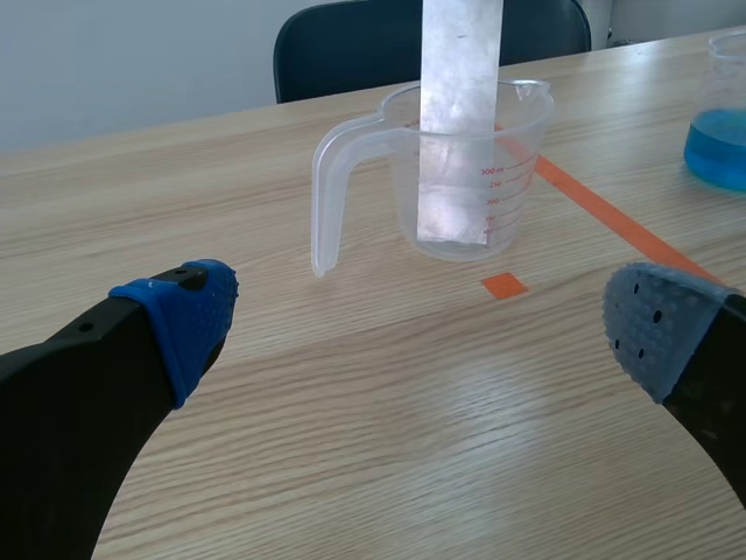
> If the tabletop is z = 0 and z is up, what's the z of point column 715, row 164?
0.017 metres
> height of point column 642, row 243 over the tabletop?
0.000 metres
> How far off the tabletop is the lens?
0.172 metres
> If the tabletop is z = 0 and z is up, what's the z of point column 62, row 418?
0.120 metres
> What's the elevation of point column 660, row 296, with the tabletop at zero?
0.111 metres
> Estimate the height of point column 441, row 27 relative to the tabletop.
0.123 metres
